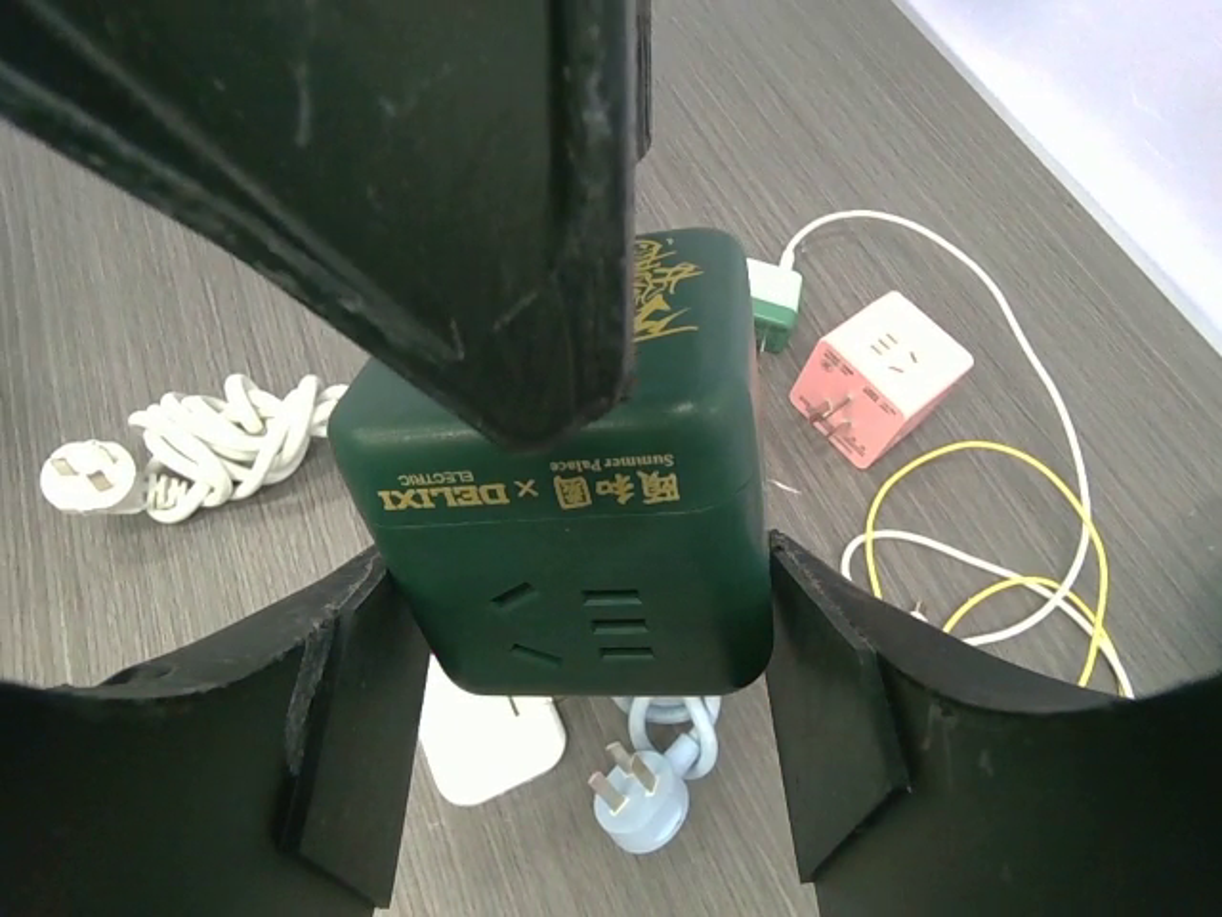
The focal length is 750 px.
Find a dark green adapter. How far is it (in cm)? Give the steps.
Location: (596, 564)
Endpoints: (347, 483), (759, 458)
Span in the image = √((759 − 347)² + (483 − 458)²) = 413 px
Real span ≈ 5.3 cm
Distance = focal length × real span / span in the image = 750 × 5.3 / 413 = 9.6 cm
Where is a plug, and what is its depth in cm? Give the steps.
Location: (774, 285)
Endpoints: (774, 264), (774, 352)
Span in the image = 352 − 264 = 88 px
Real span ≈ 5.2 cm
Distance = focal length × real span / span in the image = 750 × 5.2 / 88 = 44.3 cm
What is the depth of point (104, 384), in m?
0.387
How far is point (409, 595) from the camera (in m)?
0.111
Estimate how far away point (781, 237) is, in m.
0.488
